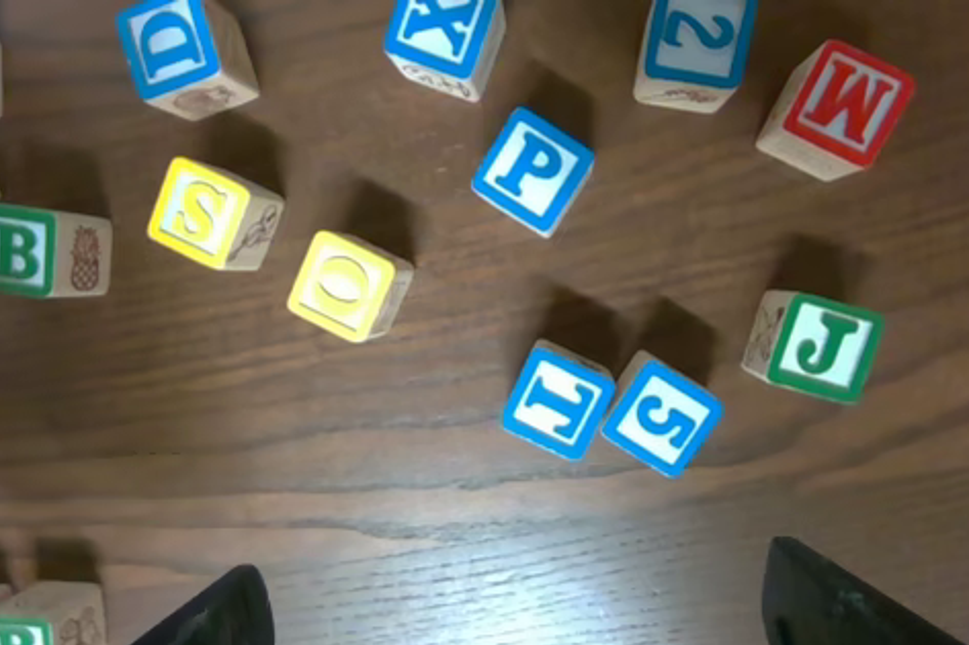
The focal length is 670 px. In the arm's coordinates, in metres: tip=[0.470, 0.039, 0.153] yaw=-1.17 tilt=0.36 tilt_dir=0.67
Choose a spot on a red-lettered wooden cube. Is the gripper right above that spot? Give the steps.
Red-lettered wooden cube: pixel (847, 93)
Spot straight below the gripper: (538, 438)
Error right in the picture ≈ 0.092 m
Error up in the picture ≈ 0.109 m
Picture right, in the arm's axes = (cos(yaw), sin(yaw)) = (cos(-1.17), sin(-1.17)) = (0.390, -0.921)
Picture up, in the arm's axes = (-sin(yaw), cos(yaw)) = (0.921, 0.390)
Move = error right * picture right + error up * picture up = 0.092 * (0.390, -0.921) + 0.109 * (0.921, 0.390) = (0.136, -0.042) m
New position = tip + move = (0.470, 0.039) + (0.136, -0.042) = (0.606, -0.003) m
Distance to move = sqrt(0.136^2 + (-0.042)^2) = 0.142 m
Lined up (within 0.02 m)? 0.142 >= 0.02, so no
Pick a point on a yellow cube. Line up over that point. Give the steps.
Yellow cube: pixel (355, 279)
Spot straight below the gripper: (538, 438)
Error right in the picture ≈ -0.061 m
Error up in the picture ≈ 0.053 m
Picture right, in the arm's axes = (cos(yaw), sin(yaw)) = (cos(-1.17), sin(-1.17)) = (0.390, -0.921)
Picture up, in the arm's axes = (-sin(yaw), cos(yaw)) = (0.921, 0.390)
Move = error right * picture right + error up * picture up = -0.061 * (0.390, -0.921) + 0.053 * (0.921, 0.390) = (0.025, 0.077) m
New position = tip + move = (0.470, 0.039) + (0.025, 0.077) = (0.495, 0.116) m
Distance to move = sqrt(0.025^2 + 0.077^2) = 0.081 m
Already lined up (within 0.02 m)? 0.081 >= 0.02, so no
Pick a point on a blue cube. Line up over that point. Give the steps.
Blue cube: pixel (537, 164)
Spot straight below the gripper: (538, 438)
Error right in the picture ≈ -0.002 m
Error up in the picture ≈ 0.089 m
Picture right, in the arm's axes = (cos(yaw), sin(yaw)) = (cos(-1.17), sin(-1.17)) = (0.390, -0.921)
Picture up, in the arm's axes = (-sin(yaw), cos(yaw)) = (0.921, 0.390)
Move = error right * picture right + error up * picture up = -0.002 * (0.390, -0.921) + 0.089 * (0.921, 0.390) = (0.081, 0.037) m
New position = tip + move = (0.470, 0.039) + (0.081, 0.037) = (0.551, 0.076) m
Distance to move = sqrt(0.081^2 + 0.037^2) = 0.089 m
Already lined up (within 0.02 m)? 0.089 >= 0.02, so no
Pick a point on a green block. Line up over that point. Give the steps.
Green block: pixel (19, 228)
Spot straight below the gripper: (538, 438)
Error right in the picture ≈ -0.184 m
Error up in the picture ≈ 0.070 m
Picture right, in the arm's axes = (cos(yaw), sin(yaw)) = (cos(-1.17), sin(-1.17)) = (0.390, -0.921)
Picture up, in the arm's axes = (-sin(yaw), cos(yaw)) = (0.921, 0.390)
Move = error right * picture right + error up * picture up = -0.184 * (0.390, -0.921) + 0.070 * (0.921, 0.390) = (-0.007, 0.197) m
New position = tip + move = (0.470, 0.039) + (-0.007, 0.197) = (0.463, 0.236) m
Distance to move = sqrt((-0.007)^2 + 0.197^2) = 0.197 m
Already lined up (within 0.02 m)? 0.197 >= 0.02, so no
